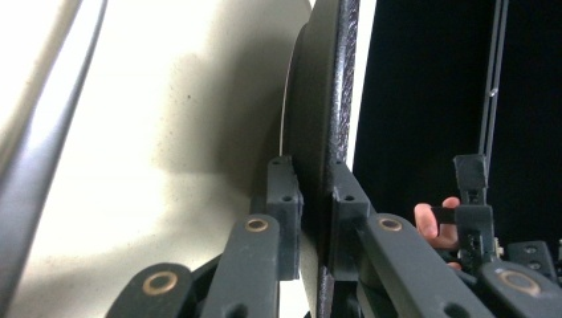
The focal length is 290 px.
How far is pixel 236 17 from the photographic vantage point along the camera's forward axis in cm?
12.5

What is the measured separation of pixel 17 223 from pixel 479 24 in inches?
51.52

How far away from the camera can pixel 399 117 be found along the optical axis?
1.035 m

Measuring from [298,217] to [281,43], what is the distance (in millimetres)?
126

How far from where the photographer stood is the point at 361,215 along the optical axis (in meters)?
0.077

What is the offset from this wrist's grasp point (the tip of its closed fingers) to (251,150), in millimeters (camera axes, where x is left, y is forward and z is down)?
(26, 43, -12)

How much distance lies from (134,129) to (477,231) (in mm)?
245

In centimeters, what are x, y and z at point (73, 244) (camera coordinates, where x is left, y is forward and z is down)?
(5.4, 7.4, 2.2)

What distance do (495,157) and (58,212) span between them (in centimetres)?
119.7

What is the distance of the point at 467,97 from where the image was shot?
39.11 inches

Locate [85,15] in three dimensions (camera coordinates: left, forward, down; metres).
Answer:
(0.047, 0.069, -0.035)

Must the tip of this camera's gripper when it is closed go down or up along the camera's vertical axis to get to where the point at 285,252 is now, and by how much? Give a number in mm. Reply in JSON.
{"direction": "down", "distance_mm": 19}

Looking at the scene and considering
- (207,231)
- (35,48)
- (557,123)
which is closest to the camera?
(35,48)

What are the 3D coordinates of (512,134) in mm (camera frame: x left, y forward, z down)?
(-781, 963, -84)

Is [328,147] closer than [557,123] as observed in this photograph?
Yes

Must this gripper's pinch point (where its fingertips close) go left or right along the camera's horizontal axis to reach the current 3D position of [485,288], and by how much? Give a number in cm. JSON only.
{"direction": "right", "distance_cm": 2.8}

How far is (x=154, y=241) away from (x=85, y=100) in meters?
0.052

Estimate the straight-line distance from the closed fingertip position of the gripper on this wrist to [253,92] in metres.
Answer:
0.060

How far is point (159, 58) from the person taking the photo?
0.091m

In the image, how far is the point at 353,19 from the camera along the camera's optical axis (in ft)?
0.261

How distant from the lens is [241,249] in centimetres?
6.2

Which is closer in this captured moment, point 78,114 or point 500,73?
point 78,114

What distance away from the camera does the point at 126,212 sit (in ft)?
0.288

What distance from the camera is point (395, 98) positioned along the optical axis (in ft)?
3.432

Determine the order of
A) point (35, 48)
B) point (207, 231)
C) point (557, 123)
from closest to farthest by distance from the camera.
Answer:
point (35, 48) → point (207, 231) → point (557, 123)

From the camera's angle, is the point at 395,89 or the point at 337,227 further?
the point at 395,89
